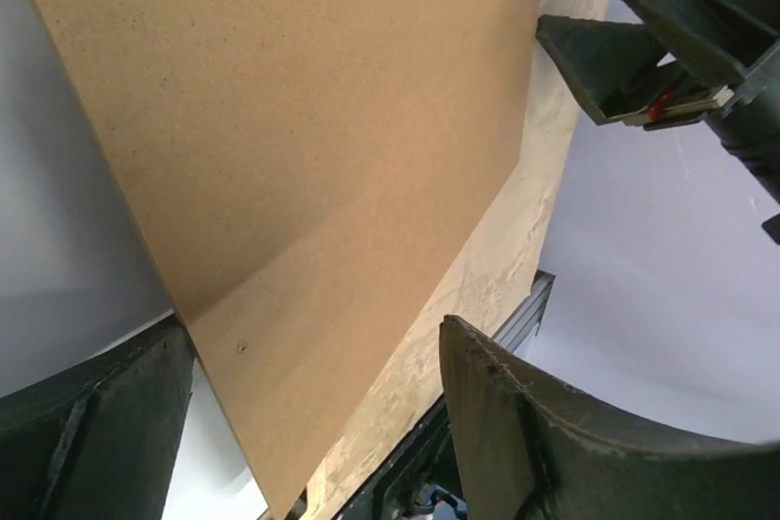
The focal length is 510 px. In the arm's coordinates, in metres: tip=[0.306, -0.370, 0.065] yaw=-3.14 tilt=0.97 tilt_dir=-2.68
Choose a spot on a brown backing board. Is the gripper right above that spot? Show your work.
Brown backing board: pixel (298, 81)
Where the gripper would land: (251, 291)
Offset right in the image ≈ 0.023 m
Offset up in the image ≈ 0.063 m
Image right, in the arm's axes = (cos(yaw), sin(yaw)) = (cos(-3.14), sin(-3.14)) = (-1.000, -0.002)
Image up, in the arm's axes = (-sin(yaw), cos(yaw)) = (0.002, -1.000)
Move = offset right × image right + offset up × image up = 0.023 × (-1.000, -0.002) + 0.063 × (0.002, -1.000) = (-0.023, -0.063) m
Goal = tip + move = (0.306, -0.370) + (-0.023, -0.063) = (0.283, -0.433) m
Length of the move = √((-0.023)² + (-0.063)²) = 0.067 m
Lined up (within 0.02 m)? 0.067 ≥ 0.02, so no
